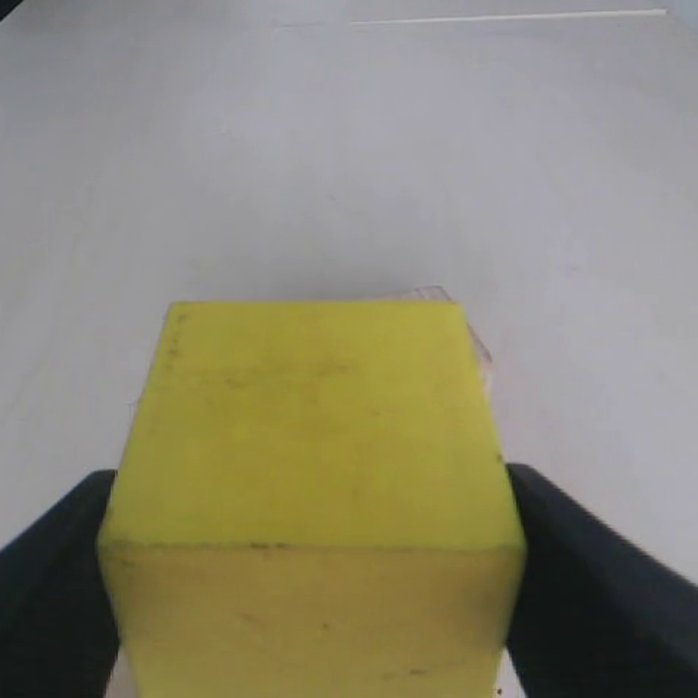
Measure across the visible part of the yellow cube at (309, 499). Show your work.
Actual size: about 5.8 cm
Endpoints: (111, 499), (512, 499)
Size in pixels = 512 - 111 = 401 px
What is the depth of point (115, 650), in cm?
10.8
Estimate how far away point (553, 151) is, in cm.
50.2
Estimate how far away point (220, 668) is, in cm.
10.8
